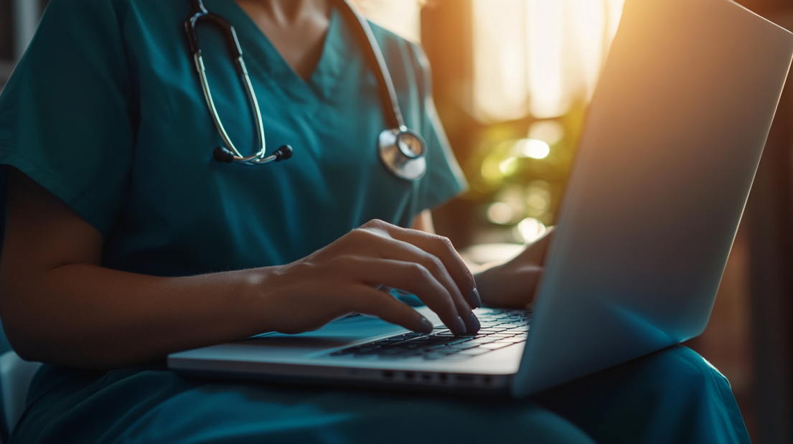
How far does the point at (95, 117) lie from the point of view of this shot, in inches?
Depth: 25.2 inches.

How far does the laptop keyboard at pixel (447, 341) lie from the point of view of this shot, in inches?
Depth: 20.3 inches.

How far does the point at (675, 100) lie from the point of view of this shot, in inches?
Depth: 17.0 inches.

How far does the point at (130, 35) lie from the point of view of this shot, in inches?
Depth: 26.6 inches.

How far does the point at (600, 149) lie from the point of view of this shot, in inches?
Depth: 14.9 inches.

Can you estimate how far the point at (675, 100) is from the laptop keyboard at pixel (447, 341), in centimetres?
Roughly 24.5 centimetres in a straight line.

